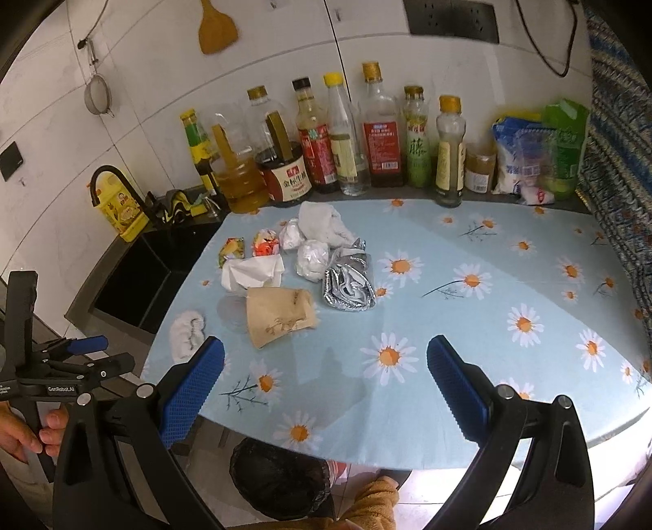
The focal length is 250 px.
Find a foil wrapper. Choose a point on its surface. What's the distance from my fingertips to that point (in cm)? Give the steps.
Where the fingertips would meet: pixel (325, 339), depth ~ 12.9 cm
Foil wrapper: pixel (347, 285), depth ~ 29.1 cm
Ahead = object depth - fingertip depth = 29.1 - 12.9 = 16.2 cm
Right of the fingertips ~ 2.7 cm
Down from the fingertips ~ -1.8 cm
Straight-line distance = sqrt(ahead**2 + right**2 + down**2) = sqrt(16.2**2 + 2.7**2 + (-1.8)**2) = 16.5 cm
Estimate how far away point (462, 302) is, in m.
0.283
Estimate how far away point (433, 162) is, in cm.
42.2
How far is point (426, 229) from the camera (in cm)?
38.1
